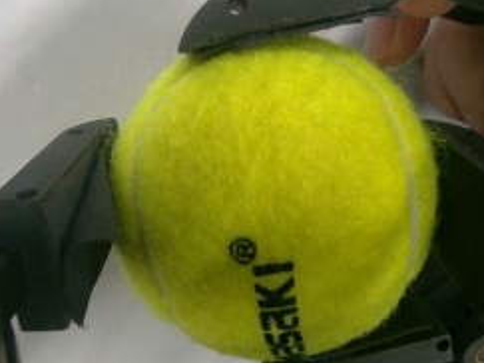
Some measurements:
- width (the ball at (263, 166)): 2.2 inches.
